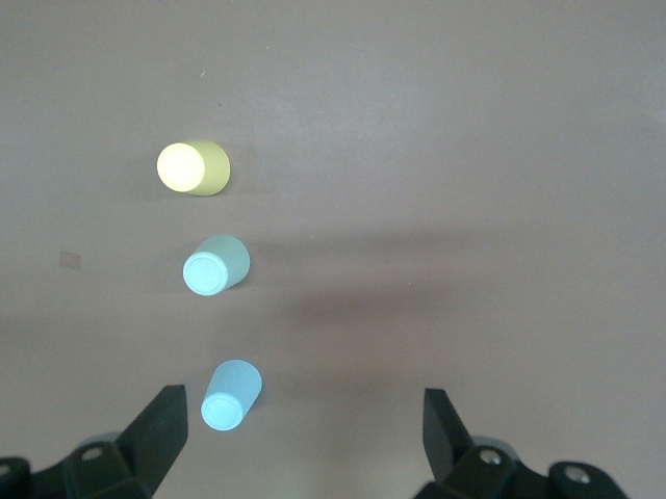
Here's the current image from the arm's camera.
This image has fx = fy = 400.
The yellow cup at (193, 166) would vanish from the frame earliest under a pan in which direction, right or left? right
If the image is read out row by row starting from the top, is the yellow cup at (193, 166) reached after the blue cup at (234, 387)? no
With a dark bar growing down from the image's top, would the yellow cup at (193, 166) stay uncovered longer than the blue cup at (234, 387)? no
